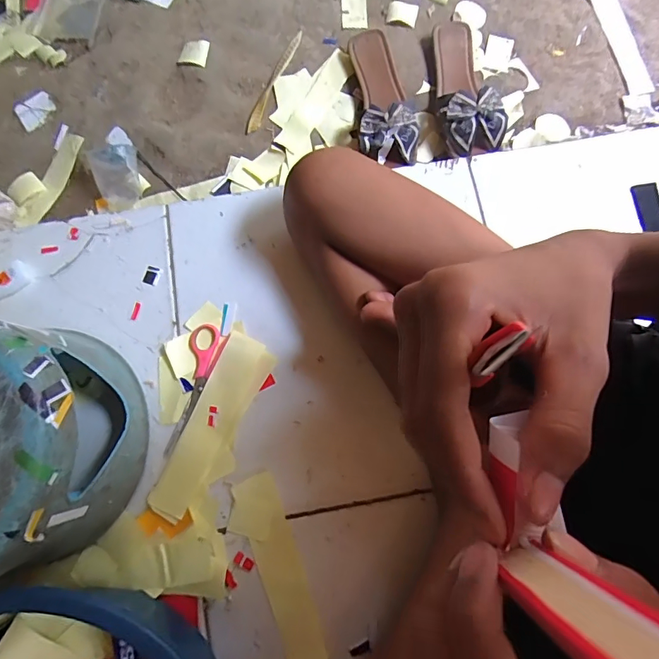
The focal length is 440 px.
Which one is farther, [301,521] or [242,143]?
[242,143]

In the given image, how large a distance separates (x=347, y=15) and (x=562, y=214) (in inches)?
19.06

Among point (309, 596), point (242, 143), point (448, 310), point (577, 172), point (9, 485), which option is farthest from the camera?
point (242, 143)

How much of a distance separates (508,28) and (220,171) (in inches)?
21.28

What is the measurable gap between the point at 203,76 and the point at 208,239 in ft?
1.102

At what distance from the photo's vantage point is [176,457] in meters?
0.510

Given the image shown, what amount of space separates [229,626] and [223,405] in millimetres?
226

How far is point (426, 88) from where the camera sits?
67.8 cm

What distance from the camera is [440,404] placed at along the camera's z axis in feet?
0.495

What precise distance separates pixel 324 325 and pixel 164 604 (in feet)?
1.106

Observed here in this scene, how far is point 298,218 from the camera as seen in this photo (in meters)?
0.465

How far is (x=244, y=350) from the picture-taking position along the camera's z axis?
1.725ft

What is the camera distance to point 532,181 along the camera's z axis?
1.888 feet

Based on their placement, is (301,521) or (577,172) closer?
(301,521)

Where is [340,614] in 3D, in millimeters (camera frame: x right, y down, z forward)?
(12, 301, 483)

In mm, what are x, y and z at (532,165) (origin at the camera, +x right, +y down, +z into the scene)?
(275, -223, 568)

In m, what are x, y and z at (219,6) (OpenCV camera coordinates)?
(-0.189, -0.557, 0.733)

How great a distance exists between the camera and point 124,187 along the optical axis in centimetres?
67.2

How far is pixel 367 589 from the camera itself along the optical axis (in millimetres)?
485

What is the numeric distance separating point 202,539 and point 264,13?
2.607ft

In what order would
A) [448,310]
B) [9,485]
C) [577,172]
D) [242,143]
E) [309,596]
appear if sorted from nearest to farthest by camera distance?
[448,310]
[9,485]
[309,596]
[577,172]
[242,143]

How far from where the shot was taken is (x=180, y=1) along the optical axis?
0.744 meters

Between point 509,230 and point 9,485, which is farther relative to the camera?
point 509,230
